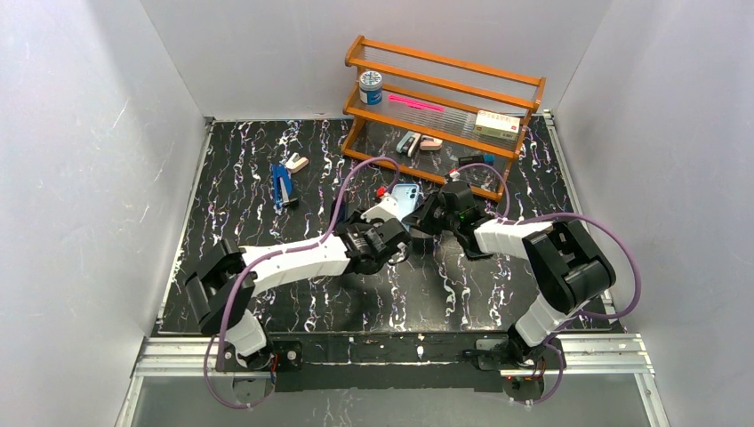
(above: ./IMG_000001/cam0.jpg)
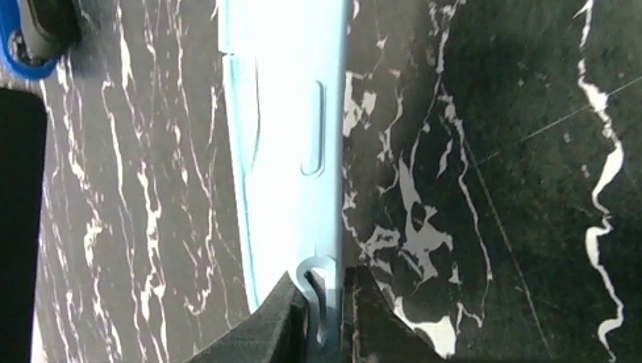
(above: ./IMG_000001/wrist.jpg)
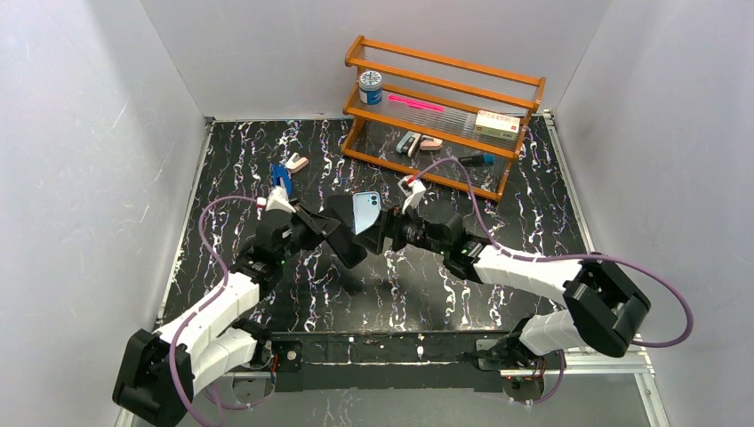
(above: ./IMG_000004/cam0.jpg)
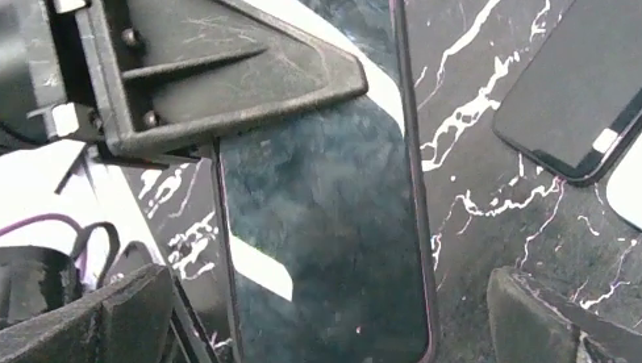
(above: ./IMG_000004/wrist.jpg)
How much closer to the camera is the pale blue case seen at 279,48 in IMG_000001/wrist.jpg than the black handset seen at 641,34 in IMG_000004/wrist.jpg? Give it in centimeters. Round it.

14 centimeters

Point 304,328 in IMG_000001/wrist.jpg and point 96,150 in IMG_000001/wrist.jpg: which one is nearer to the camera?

point 304,328 in IMG_000001/wrist.jpg

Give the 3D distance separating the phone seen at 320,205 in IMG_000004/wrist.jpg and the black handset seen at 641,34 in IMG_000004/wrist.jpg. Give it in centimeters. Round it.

19 centimeters

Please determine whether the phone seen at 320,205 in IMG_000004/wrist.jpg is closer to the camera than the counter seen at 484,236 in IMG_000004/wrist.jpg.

yes

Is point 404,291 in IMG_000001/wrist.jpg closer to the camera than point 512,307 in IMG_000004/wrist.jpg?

no

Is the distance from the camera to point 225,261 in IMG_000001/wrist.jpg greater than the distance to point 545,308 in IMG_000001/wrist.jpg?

yes

